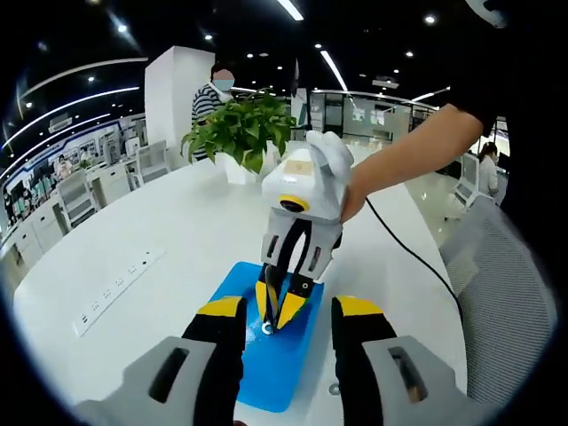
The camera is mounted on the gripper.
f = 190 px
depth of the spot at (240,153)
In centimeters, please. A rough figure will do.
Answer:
54 cm
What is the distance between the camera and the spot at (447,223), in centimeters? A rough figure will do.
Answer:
187 cm
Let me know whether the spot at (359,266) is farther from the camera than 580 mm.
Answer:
No
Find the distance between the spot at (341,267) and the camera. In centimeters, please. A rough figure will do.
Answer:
31 cm
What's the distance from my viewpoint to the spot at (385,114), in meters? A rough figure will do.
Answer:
4.85 m
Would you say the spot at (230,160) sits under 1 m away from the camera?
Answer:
Yes
